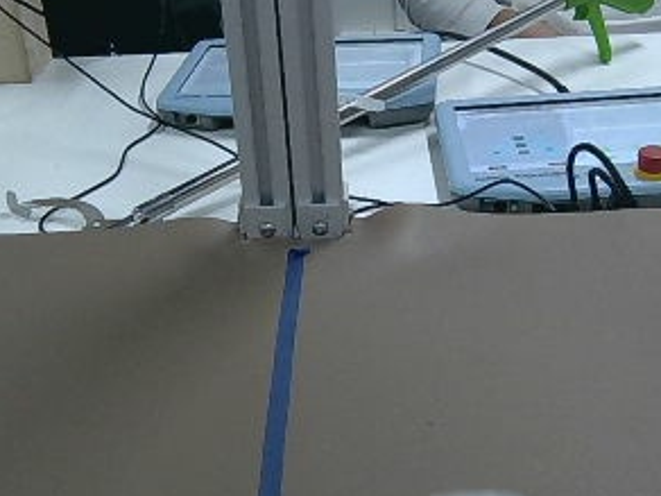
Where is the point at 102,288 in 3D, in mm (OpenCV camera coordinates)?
(-134, 24, 627)

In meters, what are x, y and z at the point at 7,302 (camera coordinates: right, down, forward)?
(-0.187, 0.032, 0.621)

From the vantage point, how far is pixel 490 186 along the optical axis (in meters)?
0.86

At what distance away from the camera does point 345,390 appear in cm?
52.4

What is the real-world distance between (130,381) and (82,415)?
32 mm

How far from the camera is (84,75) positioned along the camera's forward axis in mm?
1288

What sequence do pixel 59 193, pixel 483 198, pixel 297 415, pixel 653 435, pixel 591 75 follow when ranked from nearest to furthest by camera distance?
pixel 653 435, pixel 297 415, pixel 483 198, pixel 59 193, pixel 591 75

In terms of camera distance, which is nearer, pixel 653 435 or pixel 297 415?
pixel 653 435

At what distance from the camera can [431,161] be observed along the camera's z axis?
1.01 meters

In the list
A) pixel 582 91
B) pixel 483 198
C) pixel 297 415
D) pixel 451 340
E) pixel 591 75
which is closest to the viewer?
pixel 297 415

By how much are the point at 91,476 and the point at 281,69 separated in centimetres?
25.5

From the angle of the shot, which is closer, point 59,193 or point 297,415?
point 297,415

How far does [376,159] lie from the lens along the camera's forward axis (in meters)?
1.02

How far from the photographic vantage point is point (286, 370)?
1.780ft

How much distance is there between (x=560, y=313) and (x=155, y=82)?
791 mm

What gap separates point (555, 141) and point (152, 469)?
1.972 ft

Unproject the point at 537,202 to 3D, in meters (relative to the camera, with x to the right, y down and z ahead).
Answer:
(0.174, -0.038, 0.870)

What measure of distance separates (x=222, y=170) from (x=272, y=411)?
45.8cm

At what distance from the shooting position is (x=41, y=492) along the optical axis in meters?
0.47

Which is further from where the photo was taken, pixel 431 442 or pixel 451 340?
pixel 451 340

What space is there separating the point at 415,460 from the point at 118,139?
0.71 m

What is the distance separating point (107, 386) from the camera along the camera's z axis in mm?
541

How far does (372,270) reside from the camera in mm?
626
